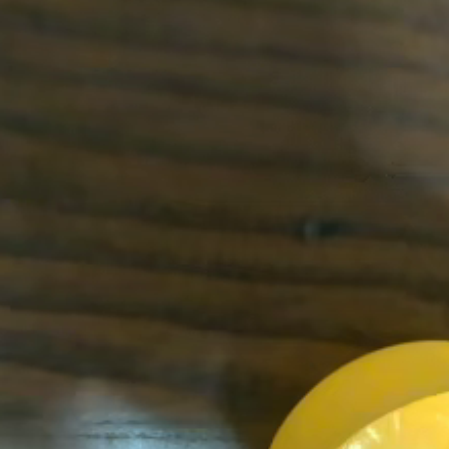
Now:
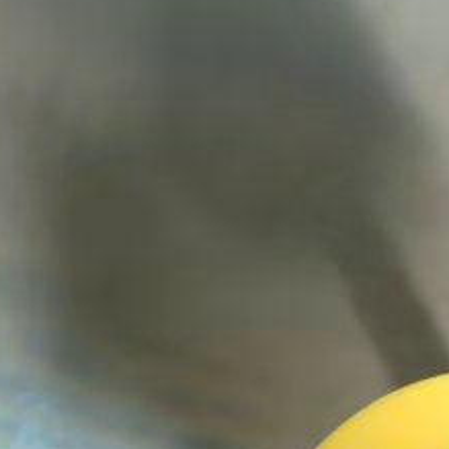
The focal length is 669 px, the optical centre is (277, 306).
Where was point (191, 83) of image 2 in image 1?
out of view
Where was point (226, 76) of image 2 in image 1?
out of view
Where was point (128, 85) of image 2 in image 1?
out of view
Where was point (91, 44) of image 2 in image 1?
out of view
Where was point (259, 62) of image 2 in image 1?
out of view
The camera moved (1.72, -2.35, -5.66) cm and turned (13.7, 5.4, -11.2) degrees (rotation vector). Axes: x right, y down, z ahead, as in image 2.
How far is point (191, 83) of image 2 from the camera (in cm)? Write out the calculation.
Same point in image 1: out of view, so can't triangulate
Estimated depth ≈ 19.2 cm
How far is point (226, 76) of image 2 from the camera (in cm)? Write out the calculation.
Same point in image 1: out of view, so can't triangulate
Estimated depth ≈ 19.5 cm
